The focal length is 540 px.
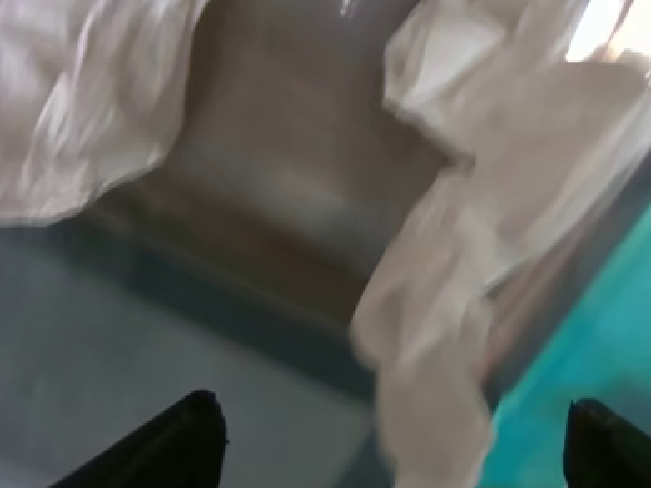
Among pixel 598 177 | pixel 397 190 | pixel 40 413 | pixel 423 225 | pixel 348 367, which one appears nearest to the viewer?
pixel 598 177

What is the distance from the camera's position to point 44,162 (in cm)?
12.8

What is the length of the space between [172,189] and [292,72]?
0.182 feet

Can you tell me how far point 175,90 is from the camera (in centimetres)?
14.0

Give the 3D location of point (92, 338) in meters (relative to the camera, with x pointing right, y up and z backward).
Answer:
(-0.085, -0.035, -0.214)

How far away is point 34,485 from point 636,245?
0.865 feet

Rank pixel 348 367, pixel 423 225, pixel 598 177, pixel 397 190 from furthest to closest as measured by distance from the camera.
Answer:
pixel 348 367 > pixel 397 190 > pixel 423 225 > pixel 598 177

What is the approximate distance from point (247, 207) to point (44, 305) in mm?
90

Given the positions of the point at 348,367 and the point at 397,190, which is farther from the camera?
the point at 348,367

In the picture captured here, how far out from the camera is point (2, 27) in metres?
0.111

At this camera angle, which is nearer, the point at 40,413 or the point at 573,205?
the point at 573,205

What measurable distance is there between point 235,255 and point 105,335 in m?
0.064

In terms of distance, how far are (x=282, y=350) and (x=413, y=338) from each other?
0.096 meters

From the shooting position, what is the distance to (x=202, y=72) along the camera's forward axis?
0.165 meters

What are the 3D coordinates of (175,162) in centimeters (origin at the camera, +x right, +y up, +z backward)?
(-4.6, 2.6, -17.8)

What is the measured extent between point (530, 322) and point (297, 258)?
81mm

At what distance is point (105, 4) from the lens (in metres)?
0.117

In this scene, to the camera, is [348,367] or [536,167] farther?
[348,367]

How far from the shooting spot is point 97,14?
0.117m

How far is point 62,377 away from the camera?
22.5 cm

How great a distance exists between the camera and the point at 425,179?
16.4 centimetres

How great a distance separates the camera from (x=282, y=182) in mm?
174

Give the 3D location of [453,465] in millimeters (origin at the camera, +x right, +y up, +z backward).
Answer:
(27, -47, -113)
